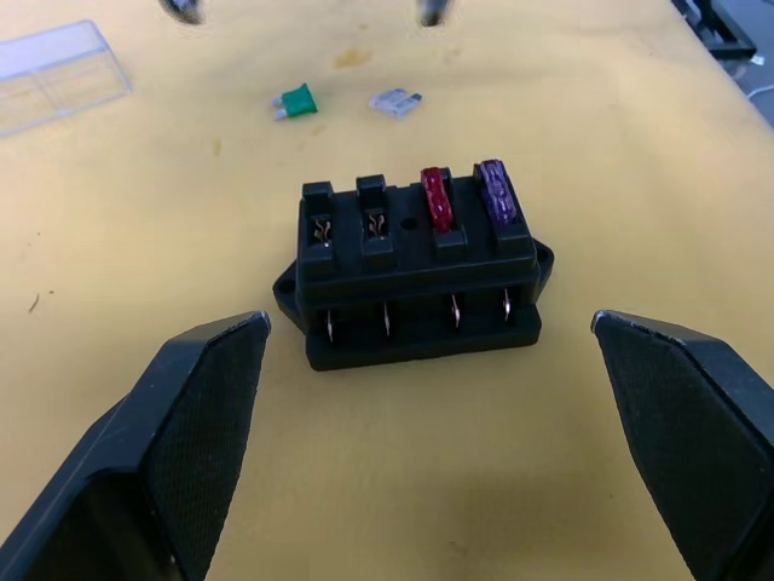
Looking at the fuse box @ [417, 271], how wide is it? 4.8 cm
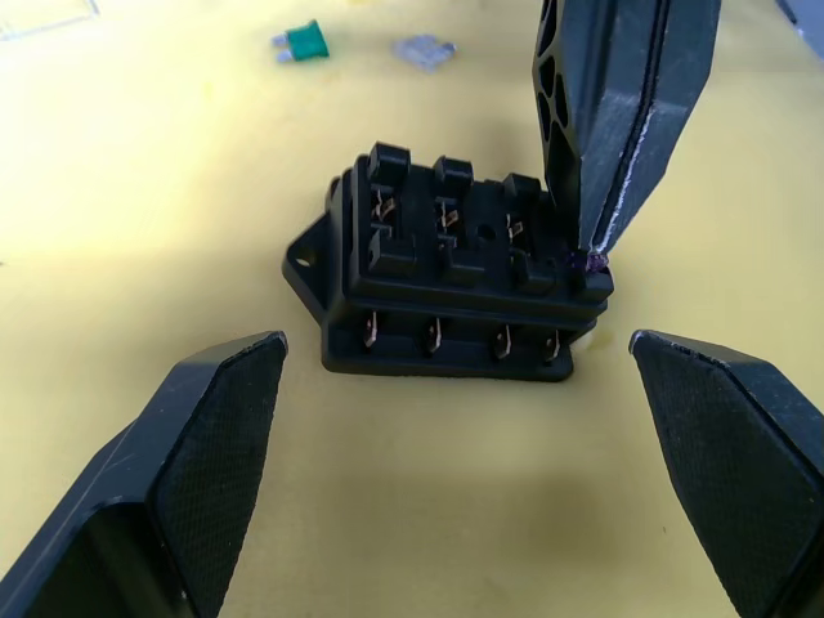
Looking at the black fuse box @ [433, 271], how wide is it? 5.0 cm
